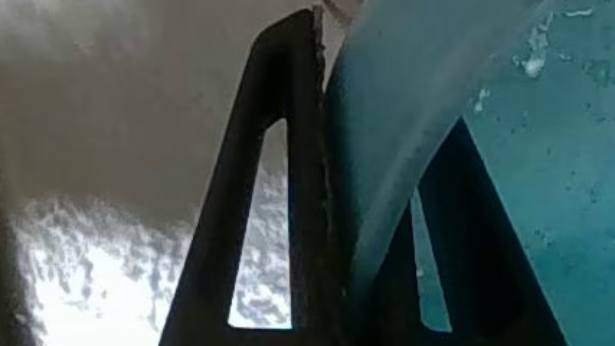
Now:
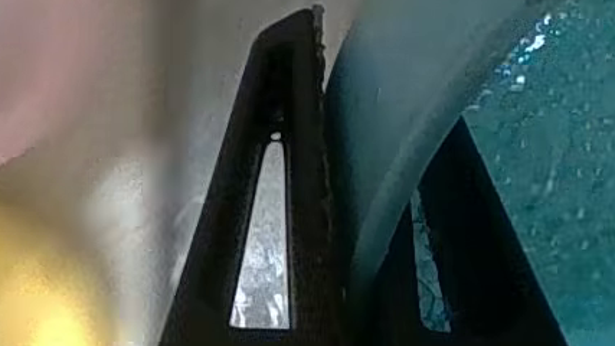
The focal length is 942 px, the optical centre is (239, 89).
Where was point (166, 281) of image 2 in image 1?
out of view
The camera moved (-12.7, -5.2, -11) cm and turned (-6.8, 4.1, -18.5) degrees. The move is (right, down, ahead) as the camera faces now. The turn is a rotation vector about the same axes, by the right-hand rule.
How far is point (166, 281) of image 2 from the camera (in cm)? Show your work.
Match in image 1: out of view, so can't triangulate
Estimated depth ≈ 35.3 cm
